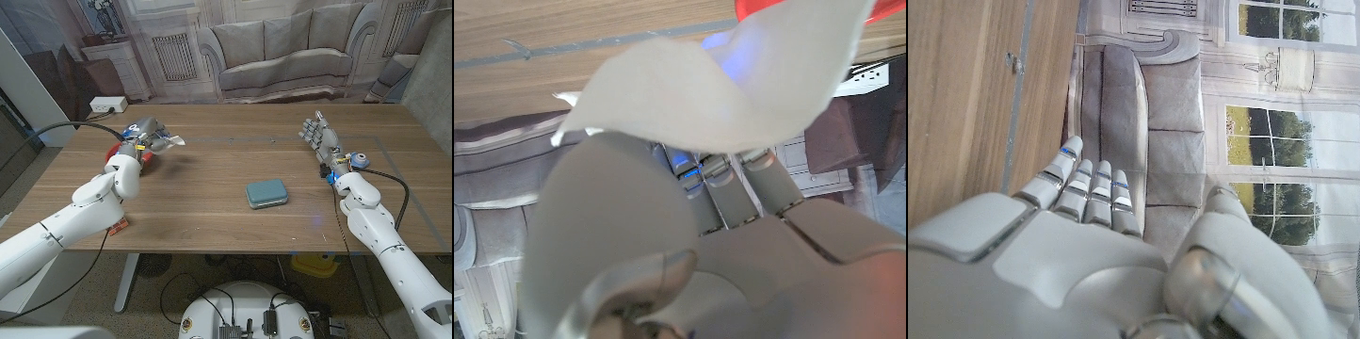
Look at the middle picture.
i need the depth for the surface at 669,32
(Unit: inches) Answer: About 11.1 in.
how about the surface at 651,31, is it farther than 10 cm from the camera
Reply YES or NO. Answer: YES.
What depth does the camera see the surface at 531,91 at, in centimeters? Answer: About 42.5 cm.
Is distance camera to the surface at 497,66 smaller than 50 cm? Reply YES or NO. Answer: YES.
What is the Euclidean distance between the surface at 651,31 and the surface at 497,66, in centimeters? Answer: About 24.3 cm.
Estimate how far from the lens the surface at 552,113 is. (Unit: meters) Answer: About 0.581 m.
